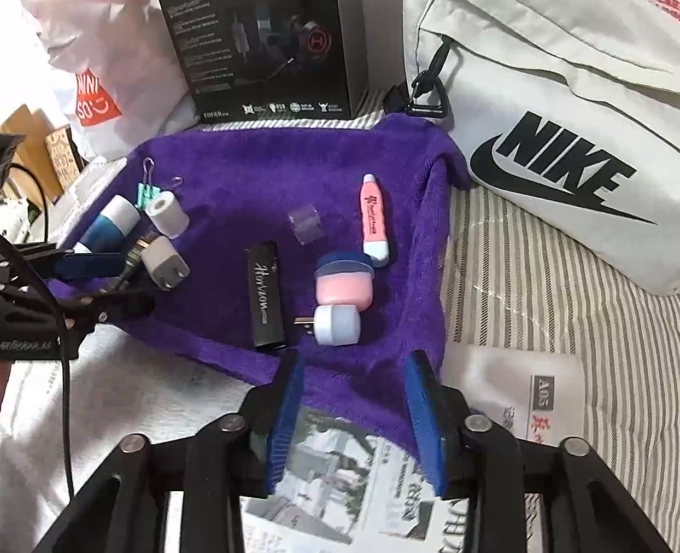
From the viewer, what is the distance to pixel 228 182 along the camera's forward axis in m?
0.302

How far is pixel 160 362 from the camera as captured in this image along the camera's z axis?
8.15 inches

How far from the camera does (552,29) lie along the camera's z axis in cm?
15.2

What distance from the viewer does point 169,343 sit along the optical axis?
0.176 meters

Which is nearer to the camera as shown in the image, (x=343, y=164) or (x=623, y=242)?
(x=623, y=242)

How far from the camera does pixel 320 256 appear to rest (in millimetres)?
235

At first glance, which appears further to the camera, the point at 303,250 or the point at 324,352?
the point at 303,250

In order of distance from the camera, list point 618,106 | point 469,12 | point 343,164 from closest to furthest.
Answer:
1. point 618,106
2. point 469,12
3. point 343,164

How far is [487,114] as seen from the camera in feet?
0.645

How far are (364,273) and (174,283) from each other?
0.475 ft

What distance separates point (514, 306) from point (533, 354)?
0.038 m

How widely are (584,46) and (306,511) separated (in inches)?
13.50

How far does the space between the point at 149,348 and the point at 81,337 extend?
86 mm

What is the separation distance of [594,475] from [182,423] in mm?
210

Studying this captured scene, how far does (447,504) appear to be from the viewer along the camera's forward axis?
0.137 m

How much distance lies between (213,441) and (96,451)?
0.645 ft

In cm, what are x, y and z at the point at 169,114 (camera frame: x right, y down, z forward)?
(-23.0, -21.4, 37.0)

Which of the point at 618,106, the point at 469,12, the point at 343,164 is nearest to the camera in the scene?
the point at 618,106

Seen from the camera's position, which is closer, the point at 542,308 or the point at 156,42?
the point at 542,308

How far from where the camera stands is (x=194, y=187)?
308 mm

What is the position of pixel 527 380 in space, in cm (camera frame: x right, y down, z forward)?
(10.4, 5.9, 16.1)

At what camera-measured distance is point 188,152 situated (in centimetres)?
31.9

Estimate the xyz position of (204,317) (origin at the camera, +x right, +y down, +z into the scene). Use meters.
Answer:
(-0.095, 0.029, 0.220)
